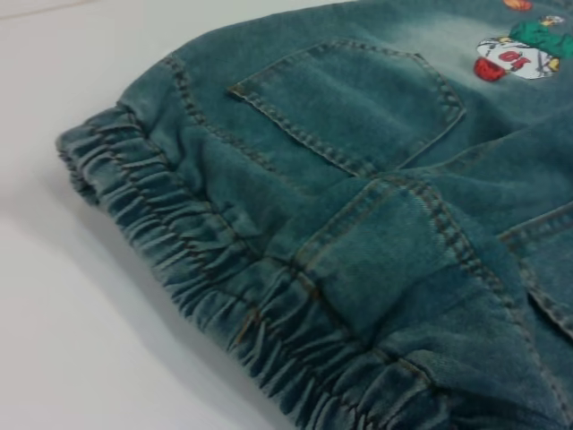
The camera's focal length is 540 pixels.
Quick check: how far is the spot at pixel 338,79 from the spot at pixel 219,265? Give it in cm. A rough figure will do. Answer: Approximately 18 cm.
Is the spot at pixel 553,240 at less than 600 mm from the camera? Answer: yes
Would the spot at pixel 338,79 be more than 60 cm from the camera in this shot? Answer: no
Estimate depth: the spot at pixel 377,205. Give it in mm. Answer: Close to 253 mm.
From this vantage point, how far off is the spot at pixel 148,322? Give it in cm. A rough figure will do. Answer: I'd say 24 cm.
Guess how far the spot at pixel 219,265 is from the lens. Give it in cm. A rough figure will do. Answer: It's 24 cm away.
